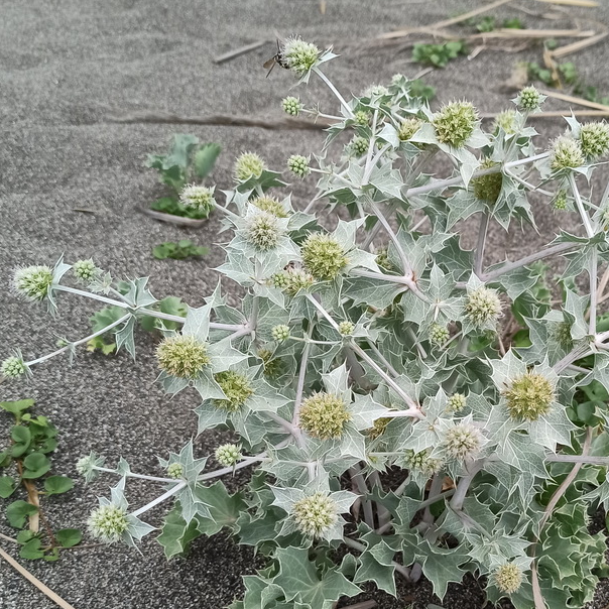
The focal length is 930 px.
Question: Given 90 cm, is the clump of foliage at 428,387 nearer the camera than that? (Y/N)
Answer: Y

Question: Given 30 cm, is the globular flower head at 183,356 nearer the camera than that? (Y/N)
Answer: N

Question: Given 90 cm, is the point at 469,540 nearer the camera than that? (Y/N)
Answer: Y

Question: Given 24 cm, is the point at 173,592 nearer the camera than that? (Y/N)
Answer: N

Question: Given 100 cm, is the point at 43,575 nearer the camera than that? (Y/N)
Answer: Y

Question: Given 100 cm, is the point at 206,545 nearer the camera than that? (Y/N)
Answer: Y

